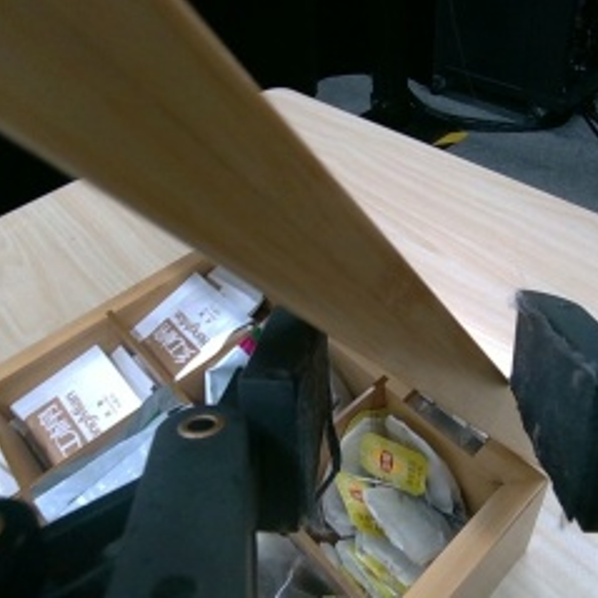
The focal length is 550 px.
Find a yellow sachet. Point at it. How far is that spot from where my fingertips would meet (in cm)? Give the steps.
Where the fingertips would meet: at (417, 329), depth ≈ 11.2 cm
Yellow sachet: at (391, 461), depth ≈ 23.9 cm
Ahead = object depth - fingertip depth = 23.9 - 11.2 = 12.7 cm
Right of the fingertips ≈ -0.1 cm
Down from the fingertips ≈ 6.6 cm
Total distance = √(ahead² + right² + down²) = √(12.7² + (-0.1)² + 6.6²) = 14.3 cm
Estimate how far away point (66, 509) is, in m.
0.21
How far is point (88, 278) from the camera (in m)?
0.42
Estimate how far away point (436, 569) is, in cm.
18.7
